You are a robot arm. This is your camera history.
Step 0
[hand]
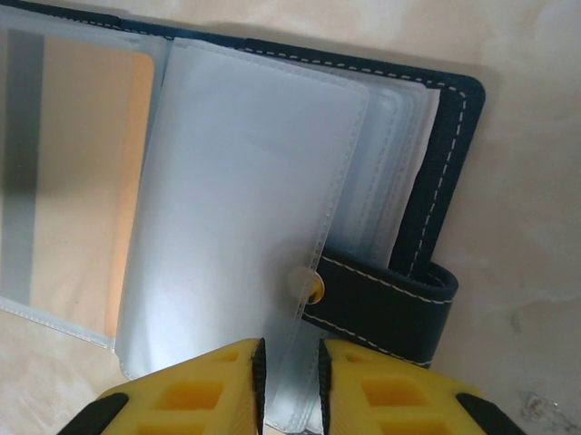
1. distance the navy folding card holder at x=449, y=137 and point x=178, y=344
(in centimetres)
9.0
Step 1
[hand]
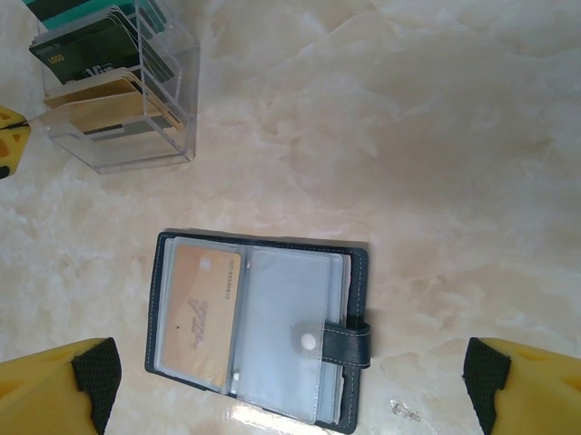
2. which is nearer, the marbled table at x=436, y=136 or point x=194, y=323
marbled table at x=436, y=136
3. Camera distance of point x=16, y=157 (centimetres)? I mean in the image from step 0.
11.8
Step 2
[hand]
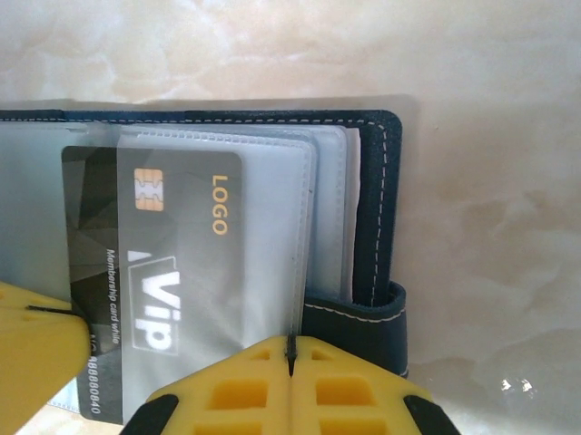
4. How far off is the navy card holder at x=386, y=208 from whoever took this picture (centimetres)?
8.4
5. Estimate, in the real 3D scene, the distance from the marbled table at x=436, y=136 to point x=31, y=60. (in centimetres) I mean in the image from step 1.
41.9
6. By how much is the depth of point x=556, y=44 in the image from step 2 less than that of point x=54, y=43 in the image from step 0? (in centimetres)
3.2
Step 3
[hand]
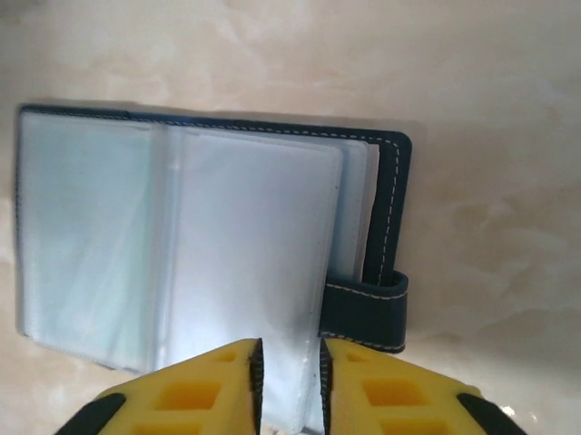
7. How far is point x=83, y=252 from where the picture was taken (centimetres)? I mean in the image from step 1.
30.9
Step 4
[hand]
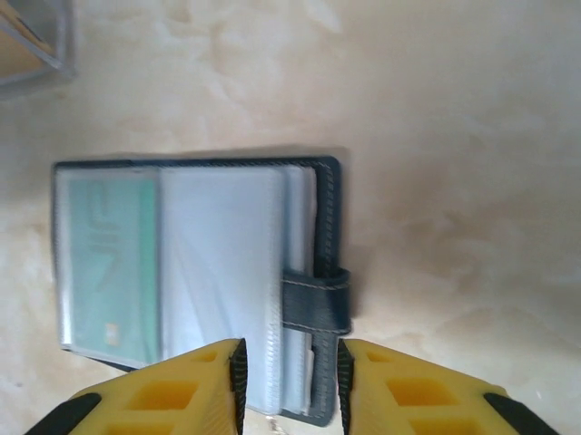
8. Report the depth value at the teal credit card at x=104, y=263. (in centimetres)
17.1
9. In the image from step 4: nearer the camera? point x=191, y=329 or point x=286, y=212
point x=286, y=212
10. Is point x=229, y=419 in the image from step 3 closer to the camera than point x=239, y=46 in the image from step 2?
Yes.
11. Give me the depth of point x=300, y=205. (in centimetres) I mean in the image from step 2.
8.3
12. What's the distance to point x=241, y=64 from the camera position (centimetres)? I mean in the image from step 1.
25.9
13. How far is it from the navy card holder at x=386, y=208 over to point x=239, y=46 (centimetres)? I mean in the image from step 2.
5.9
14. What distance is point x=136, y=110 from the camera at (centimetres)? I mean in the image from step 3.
13.6
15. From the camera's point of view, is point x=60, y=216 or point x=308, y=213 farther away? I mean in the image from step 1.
point x=60, y=216
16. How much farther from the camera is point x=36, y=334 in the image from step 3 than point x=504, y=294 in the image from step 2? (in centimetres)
6.5
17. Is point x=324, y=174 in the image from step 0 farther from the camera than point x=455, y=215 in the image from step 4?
No.
